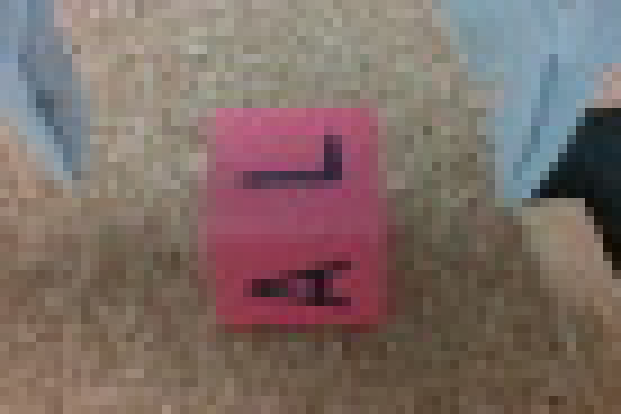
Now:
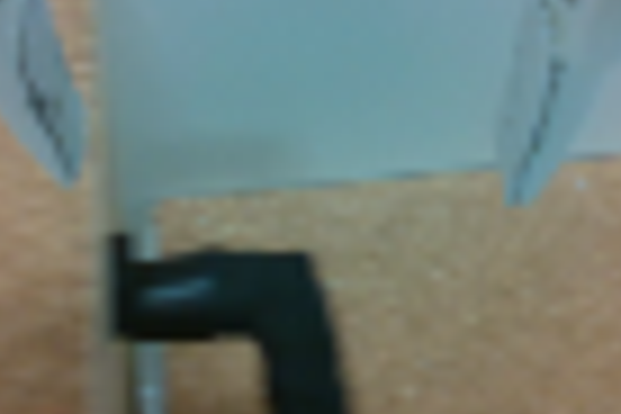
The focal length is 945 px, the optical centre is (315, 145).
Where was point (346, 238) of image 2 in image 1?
hidden
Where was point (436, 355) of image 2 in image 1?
out of view
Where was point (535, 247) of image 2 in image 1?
out of view
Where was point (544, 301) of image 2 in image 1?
out of view
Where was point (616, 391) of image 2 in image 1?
out of view
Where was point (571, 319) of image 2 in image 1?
out of view
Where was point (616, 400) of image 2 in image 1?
out of view
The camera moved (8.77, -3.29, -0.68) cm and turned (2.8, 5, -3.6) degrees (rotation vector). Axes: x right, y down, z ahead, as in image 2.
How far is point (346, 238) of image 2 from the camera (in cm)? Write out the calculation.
In image 1: hidden, so can't triangulate
Depth ~ 55.4 cm
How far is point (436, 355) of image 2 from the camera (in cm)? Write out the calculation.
In image 1: out of view, so can't triangulate
Depth ~ 50.6 cm
